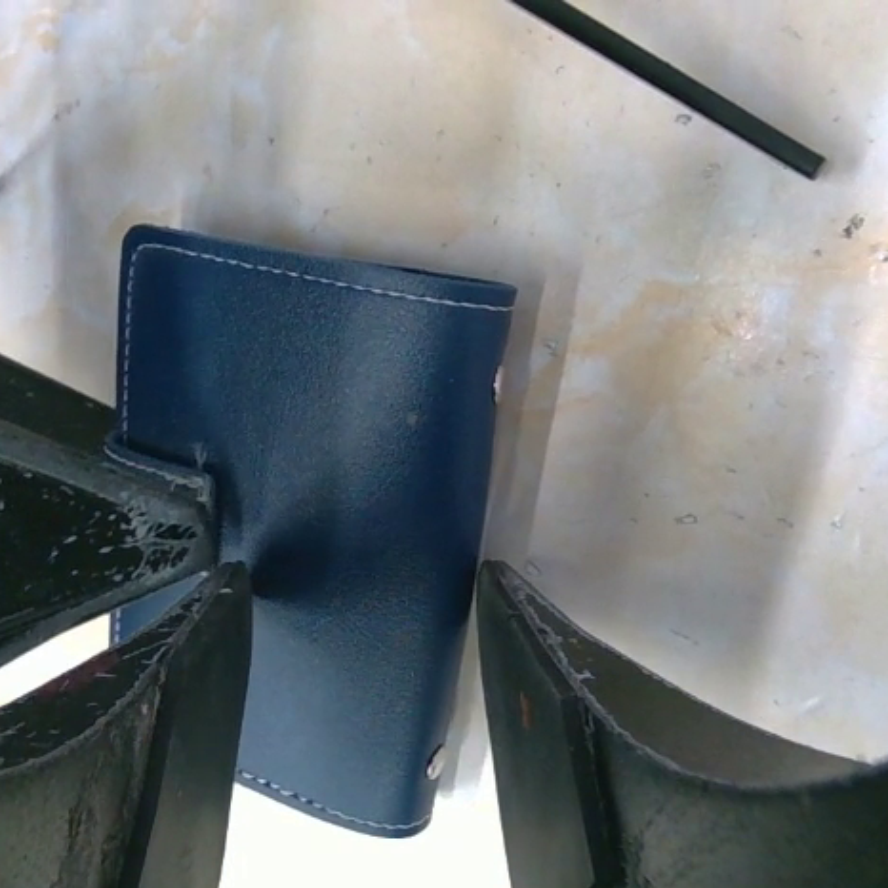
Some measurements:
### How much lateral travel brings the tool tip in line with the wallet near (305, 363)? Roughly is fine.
Left: 0.01 meters.

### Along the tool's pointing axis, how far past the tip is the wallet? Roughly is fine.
0.02 meters.

